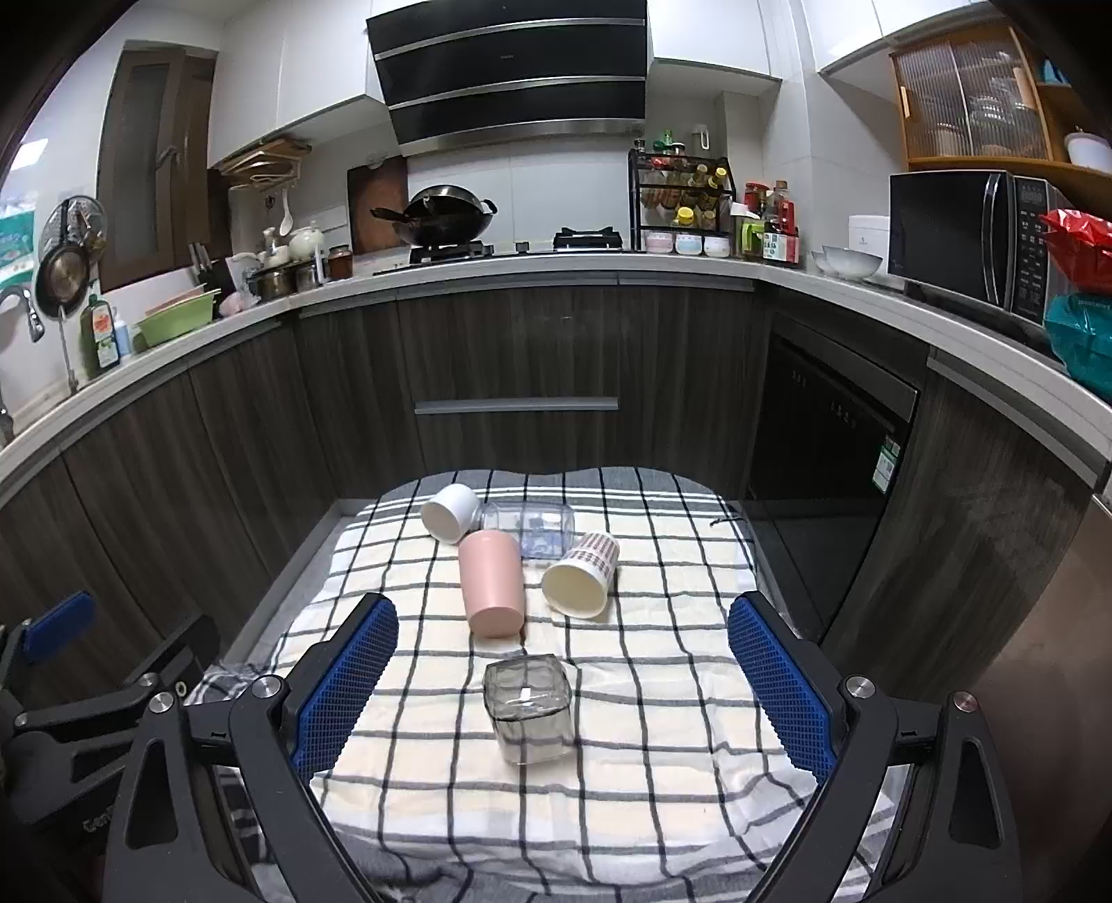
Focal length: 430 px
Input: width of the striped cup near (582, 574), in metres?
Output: About 0.069 metres.
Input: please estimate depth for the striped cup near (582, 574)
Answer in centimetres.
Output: Maybe 43.9 centimetres.
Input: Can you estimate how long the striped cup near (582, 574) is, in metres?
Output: Estimated 0.101 metres.
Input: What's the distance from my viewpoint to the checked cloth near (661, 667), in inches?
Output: 15.5 inches, roughly.
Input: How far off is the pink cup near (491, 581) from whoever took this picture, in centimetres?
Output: About 43.9 centimetres from the camera.
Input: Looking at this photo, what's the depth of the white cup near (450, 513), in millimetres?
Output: That's 553 millimetres.
